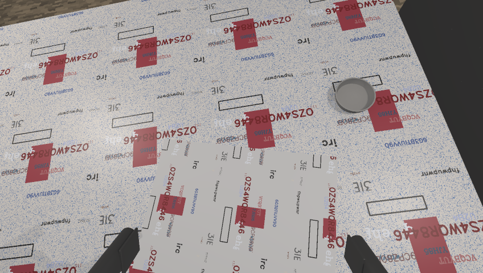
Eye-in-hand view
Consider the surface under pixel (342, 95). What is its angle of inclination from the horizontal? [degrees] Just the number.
0
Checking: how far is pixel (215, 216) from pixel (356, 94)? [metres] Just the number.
0.311
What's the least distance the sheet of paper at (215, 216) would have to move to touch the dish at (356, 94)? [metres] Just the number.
0.078
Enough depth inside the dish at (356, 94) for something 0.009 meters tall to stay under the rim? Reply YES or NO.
YES
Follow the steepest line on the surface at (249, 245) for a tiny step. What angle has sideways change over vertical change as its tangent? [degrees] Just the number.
90
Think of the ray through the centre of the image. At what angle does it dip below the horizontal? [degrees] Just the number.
71
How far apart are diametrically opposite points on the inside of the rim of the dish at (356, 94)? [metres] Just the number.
0.059
